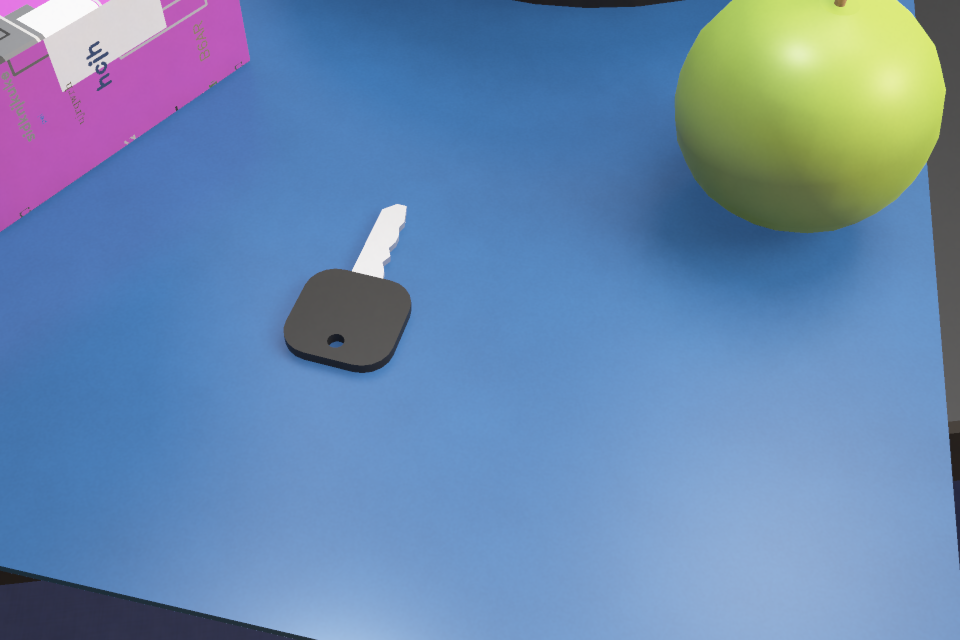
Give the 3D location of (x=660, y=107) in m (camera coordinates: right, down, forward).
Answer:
(0.052, -0.062, 0.295)

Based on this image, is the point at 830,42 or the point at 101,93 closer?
the point at 830,42

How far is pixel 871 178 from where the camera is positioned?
9.00 inches

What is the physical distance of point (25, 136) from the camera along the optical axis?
24.9cm

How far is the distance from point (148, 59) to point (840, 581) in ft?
0.69

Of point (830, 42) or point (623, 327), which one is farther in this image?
point (623, 327)

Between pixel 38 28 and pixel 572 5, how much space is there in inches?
6.34

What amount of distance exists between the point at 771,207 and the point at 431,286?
0.08 metres

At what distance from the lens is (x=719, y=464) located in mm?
220

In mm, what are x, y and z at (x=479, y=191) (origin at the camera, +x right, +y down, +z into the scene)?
(0, -34, 271)

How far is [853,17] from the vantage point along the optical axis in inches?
8.88

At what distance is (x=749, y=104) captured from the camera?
0.746 feet

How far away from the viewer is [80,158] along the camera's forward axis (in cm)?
26.7

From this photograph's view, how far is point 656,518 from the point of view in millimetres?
211

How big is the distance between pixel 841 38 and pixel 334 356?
13.3 cm

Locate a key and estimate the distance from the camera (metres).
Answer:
(353, 307), 0.241 metres

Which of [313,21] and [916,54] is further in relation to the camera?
[313,21]

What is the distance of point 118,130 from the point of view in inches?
10.76
